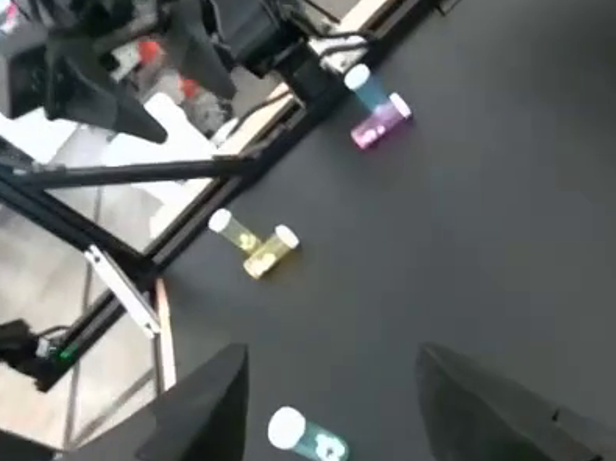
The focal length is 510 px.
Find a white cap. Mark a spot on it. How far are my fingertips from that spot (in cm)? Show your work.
Where the fingertips would meet: pixel (331, 361), depth ≈ 10.9 cm
White cap: pixel (286, 429), depth ≈ 33.9 cm
Forward = object depth - fingertip depth = 33.9 - 10.9 = 23.0 cm
Right of the fingertips ≈ -0.8 cm
Down from the fingertips ≈ 8.5 cm
Straight-line distance = sqrt(forward^2 + right^2 + down^2) = sqrt(23.0^2 + (-0.8)^2 + 8.5^2) = 24.5 cm
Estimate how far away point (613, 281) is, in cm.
30.3
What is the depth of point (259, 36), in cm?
58.2
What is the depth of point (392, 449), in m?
0.346
